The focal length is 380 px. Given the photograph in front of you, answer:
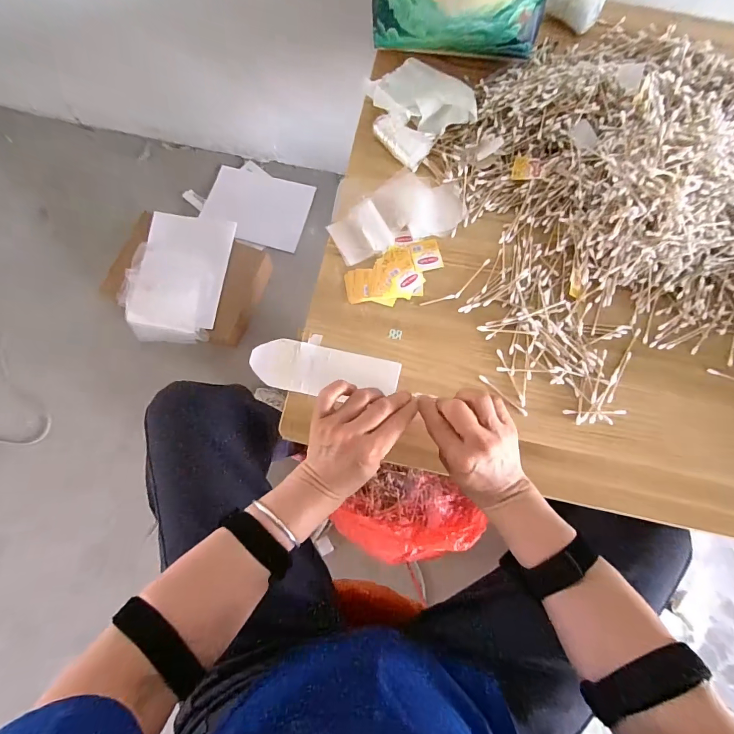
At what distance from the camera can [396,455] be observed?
0.874m

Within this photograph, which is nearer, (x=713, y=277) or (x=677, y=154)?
(x=677, y=154)

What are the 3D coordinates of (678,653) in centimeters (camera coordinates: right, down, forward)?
(24.3, 22.3, 29.6)

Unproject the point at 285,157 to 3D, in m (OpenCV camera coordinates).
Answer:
(-0.285, -0.735, 1.329)

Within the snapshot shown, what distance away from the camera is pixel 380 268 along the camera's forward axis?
0.525 metres

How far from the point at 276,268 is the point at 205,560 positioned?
3.414 ft

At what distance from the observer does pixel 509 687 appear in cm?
40.8

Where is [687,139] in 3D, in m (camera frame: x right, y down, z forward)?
(0.384, -0.273, 0.455)

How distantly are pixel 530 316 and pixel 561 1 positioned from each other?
1.747 ft

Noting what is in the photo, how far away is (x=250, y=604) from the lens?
1.092 feet

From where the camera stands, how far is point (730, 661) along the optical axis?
809 mm

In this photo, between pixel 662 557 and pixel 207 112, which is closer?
pixel 662 557

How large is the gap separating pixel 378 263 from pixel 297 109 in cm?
102.1

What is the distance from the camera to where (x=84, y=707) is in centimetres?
23.2

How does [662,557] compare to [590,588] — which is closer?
[590,588]

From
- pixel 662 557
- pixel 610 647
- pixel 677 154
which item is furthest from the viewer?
pixel 662 557

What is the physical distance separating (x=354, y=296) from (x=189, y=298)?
80.7cm

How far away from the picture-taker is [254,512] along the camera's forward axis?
350 millimetres

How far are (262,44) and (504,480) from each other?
1409mm

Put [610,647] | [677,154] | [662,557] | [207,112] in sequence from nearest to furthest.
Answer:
[610,647] → [677,154] → [662,557] → [207,112]

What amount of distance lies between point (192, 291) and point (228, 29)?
2.678ft

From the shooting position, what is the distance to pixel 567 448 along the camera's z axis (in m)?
0.482

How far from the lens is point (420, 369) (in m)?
0.504
